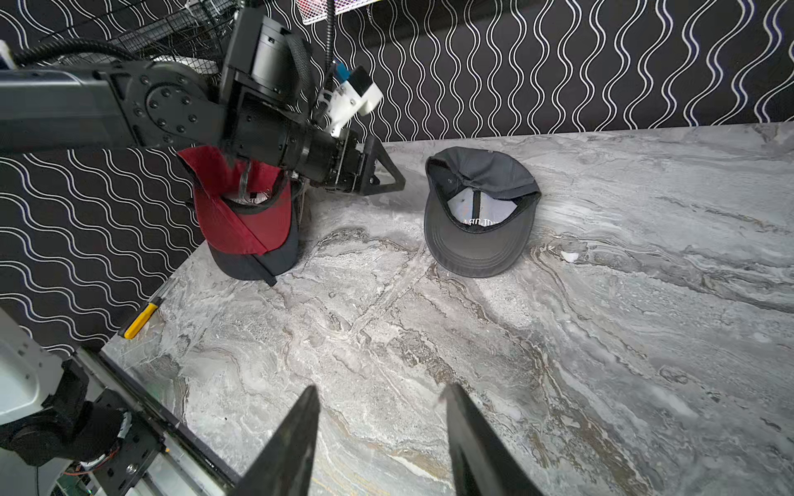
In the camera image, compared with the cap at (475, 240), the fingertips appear lower.
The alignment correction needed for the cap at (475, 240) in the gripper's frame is 5.6 inches to the right and 4.3 inches down.
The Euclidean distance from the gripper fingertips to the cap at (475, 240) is 15.1 inches.
